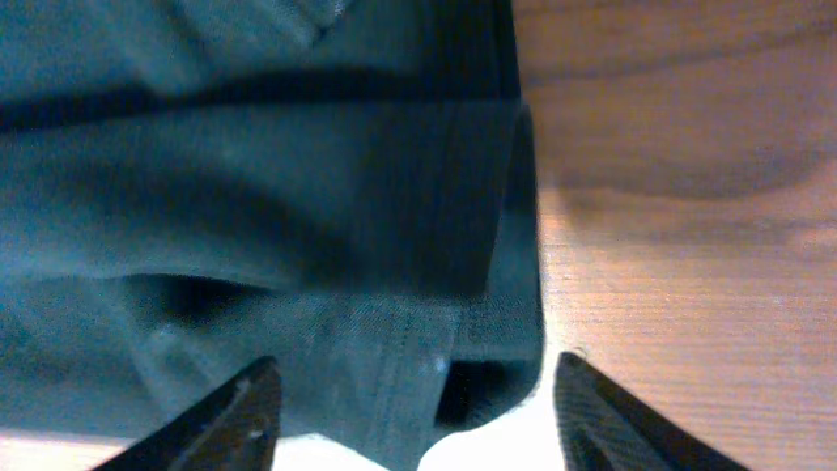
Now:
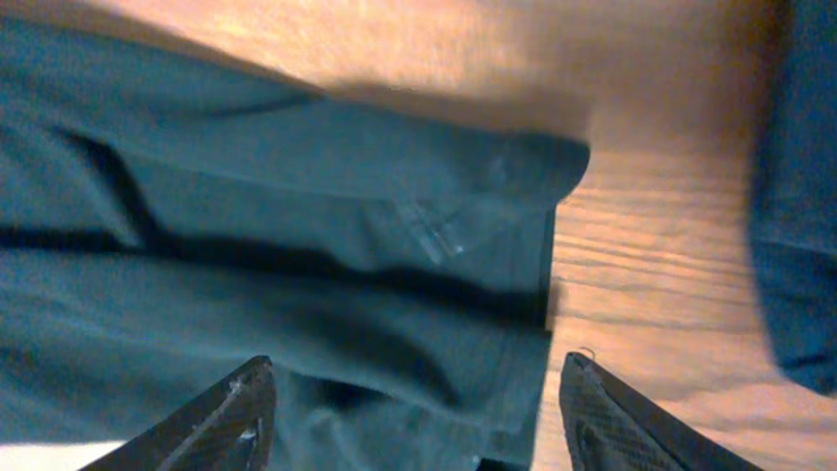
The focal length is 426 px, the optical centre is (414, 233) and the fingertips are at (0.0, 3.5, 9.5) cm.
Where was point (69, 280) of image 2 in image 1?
out of view
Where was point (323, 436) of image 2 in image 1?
[183, 363]
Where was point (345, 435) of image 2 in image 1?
[214, 358]
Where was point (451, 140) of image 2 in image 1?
out of view
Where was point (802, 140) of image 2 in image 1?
out of view
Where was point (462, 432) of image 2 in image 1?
[410, 323]
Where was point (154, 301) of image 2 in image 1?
out of view
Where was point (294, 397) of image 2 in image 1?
[125, 311]
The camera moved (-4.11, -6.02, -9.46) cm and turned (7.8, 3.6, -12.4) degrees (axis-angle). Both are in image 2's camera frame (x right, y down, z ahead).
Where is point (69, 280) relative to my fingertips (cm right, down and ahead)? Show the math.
In image 1: out of view, so can't triangulate
Depth by eye ≈ 23.3 cm
Right of the camera ≈ -19.1 cm
Down from the camera ≈ 2.6 cm
From the fingertips = (right, down, depth) − fingertips = (-19.1, 2.6, 23.3) − (0.0, 3.5, 9.5) = (-19.1, -0.9, 13.8) cm
Is that point where the fingertips would close? no
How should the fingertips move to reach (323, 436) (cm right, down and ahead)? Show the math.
In image 1: (183, 363)
Lens distortion: small
With the camera's turn undone = (183, 363) rotated by (-7.8, -3.6, 12.4) degrees = (104, 374)
Disparity in x = 104 − 323 = -219 px
Pixels from centre = 104 − 414 = -310 px
Depth = (focal length × move right − pixels from centre × move ahead) / disparity = (426 × (-4.11) − (-310) × (-9.46)) / (-219) = (-1750.86 − 2932.6) / (-219) = -4683.46 / (-219) = 21.4 cm
Right of the camera = (x − centre x) × depth / focal length = (323 − 414) × 21.4 / 426 = -4.6 cm
Down from the camera = (y − centre y) × depth / focal length = (436 − 233) × 21.4 / 426 = 10.2 cm
From the fingertips = (right, down, depth) − fingertips = (-4.6, 10.2, 21.4) − (0.0, 3.5, 9.5) = (-4.6, 6.7, 11.9) cm
Is that point where the fingertips would close? no
